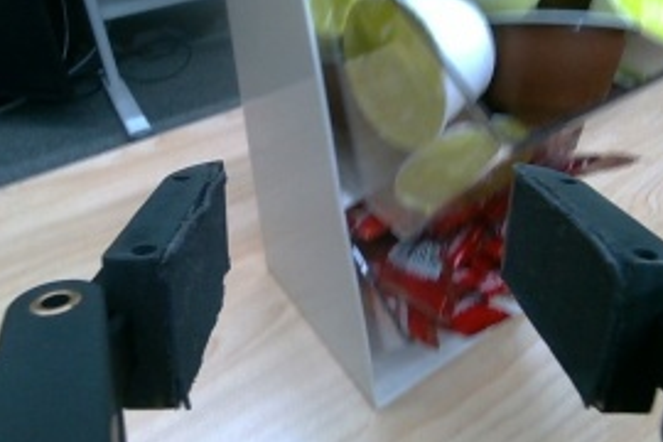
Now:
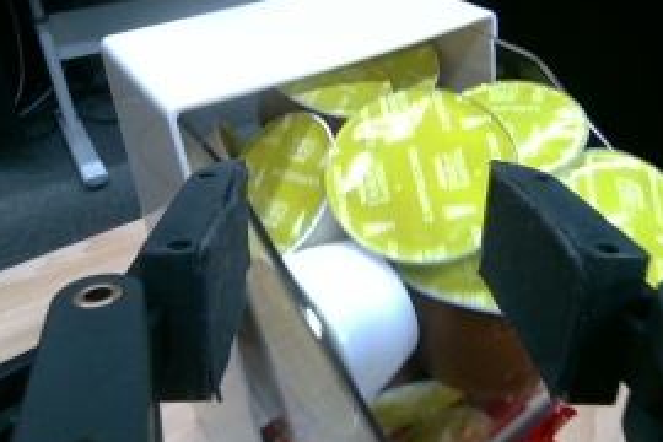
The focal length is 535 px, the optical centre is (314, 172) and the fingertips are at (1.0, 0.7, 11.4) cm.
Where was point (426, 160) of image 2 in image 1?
out of view
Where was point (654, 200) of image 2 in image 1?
out of view
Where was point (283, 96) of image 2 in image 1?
out of view
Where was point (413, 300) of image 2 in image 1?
[493, 34]
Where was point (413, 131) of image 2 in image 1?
out of view
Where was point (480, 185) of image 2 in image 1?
out of view
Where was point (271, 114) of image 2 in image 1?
out of view
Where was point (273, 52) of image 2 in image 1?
out of view
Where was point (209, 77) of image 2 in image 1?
out of view
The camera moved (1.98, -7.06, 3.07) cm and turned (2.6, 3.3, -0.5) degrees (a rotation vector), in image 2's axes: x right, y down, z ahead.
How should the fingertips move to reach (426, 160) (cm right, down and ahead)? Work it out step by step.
In image 1: out of view, so can't triangulate
Depth ≈ 14.9 cm
Right of the camera = (x - centre x) * depth / focal length = (426 - 314) * 14.9 / 535 = 3.1 cm
Down from the camera = (y - centre y) * depth / focal length = (160 - 172) * 14.9 / 535 = -0.3 cm
Offset = (right, down, depth) - fingertips = (3.1, -0.3, 14.9) - (1.0, 0.7, 11.4) = (2.1, -1.0, 3.5) cm
Between the fingers? no
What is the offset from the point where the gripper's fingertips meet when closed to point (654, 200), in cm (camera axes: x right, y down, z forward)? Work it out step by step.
In image 1: out of view, so can't triangulate
Depth ≈ 16.6 cm
Right of the camera = (x - centre x) * depth / focal length = (654 - 314) * 16.6 / 535 = 10.5 cm
Down from the camera = (y - centre y) * depth / focal length = (200 - 172) * 16.6 / 535 = 0.9 cm
Offset = (right, down, depth) - fingertips = (10.5, 0.9, 16.6) - (1.0, 0.7, 11.4) = (9.5, 0.2, 5.2) cm
Between the fingers? no
